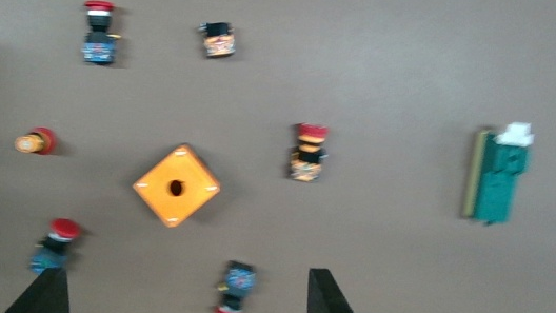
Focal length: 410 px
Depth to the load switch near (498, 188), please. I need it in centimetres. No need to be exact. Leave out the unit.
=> 54
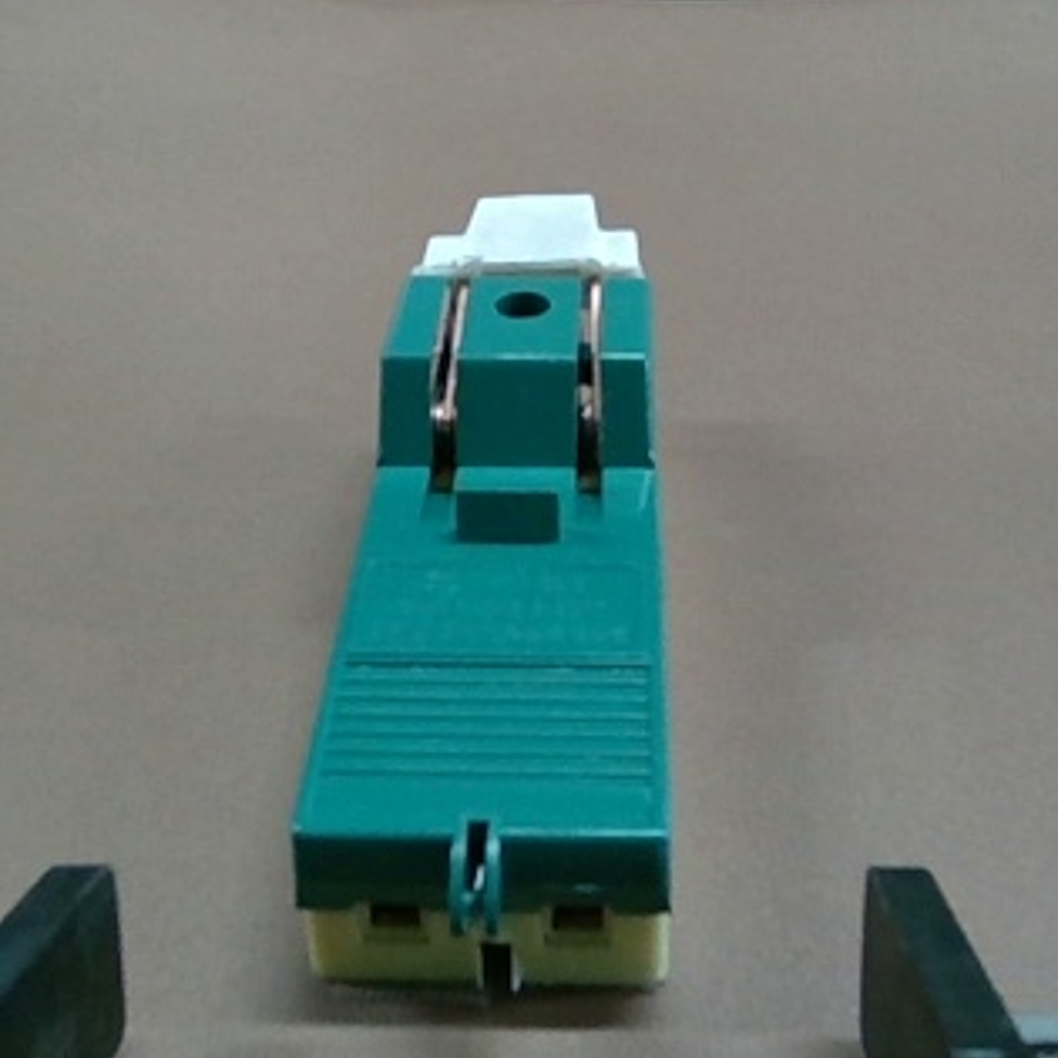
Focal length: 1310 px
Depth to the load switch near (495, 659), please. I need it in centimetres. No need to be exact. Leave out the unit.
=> 17
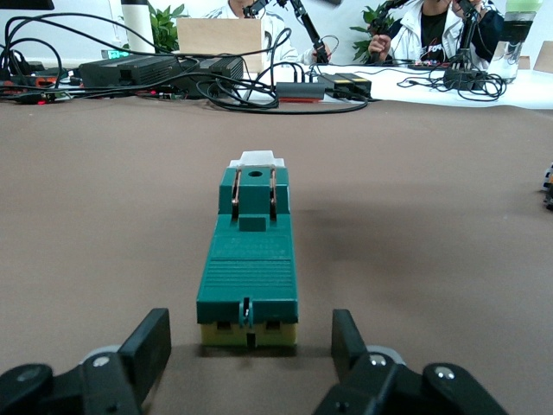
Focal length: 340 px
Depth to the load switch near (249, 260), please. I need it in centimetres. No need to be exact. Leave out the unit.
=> 16
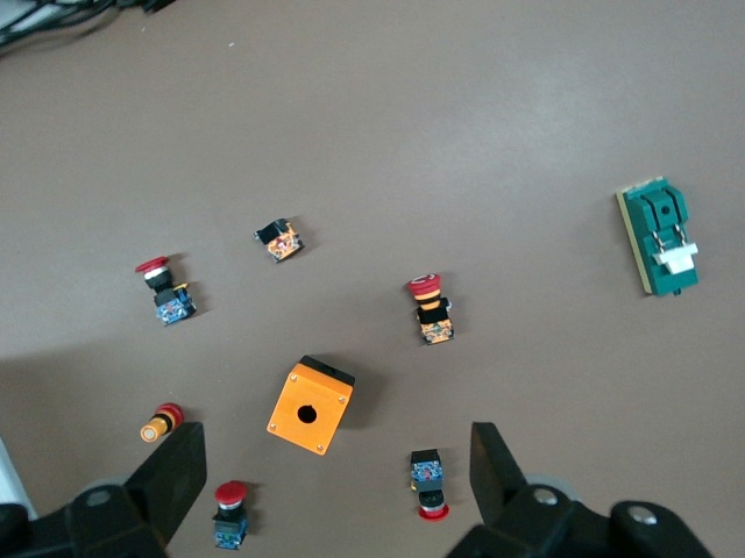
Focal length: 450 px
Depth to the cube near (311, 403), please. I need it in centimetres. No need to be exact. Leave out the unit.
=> 50
